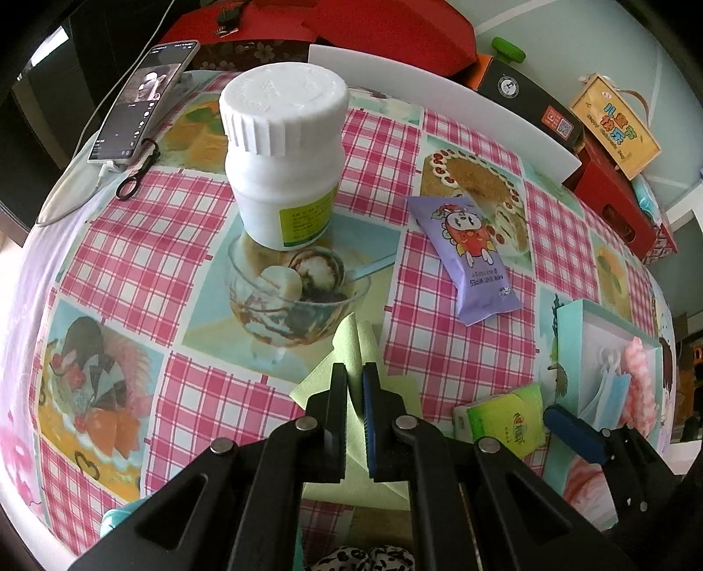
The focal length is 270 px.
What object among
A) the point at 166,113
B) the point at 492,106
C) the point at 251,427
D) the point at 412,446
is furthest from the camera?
the point at 492,106

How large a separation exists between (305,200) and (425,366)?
0.11 metres

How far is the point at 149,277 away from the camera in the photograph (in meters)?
0.14

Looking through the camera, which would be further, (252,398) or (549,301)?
(549,301)

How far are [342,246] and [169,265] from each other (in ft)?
0.38

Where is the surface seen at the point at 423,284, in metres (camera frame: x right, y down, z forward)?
(0.048, -0.012, 0.172)

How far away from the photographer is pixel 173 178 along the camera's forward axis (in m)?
0.16

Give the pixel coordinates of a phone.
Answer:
(145, 101)

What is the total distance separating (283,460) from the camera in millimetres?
61

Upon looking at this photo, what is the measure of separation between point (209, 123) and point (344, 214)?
0.16m

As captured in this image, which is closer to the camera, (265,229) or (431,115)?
(265,229)

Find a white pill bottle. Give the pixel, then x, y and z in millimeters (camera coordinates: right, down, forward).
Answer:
(283, 158), at (-25, -53, 88)

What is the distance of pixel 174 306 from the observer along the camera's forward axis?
0.14 m

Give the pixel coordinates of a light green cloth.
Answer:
(351, 347)

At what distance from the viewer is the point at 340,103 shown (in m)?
0.08

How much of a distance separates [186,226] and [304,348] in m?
0.12

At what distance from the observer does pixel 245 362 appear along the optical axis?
0.14 meters

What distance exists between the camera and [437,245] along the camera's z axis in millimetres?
169

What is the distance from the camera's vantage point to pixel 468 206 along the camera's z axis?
18.2cm

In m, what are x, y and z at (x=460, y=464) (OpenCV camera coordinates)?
(0.032, 0.047, 0.063)
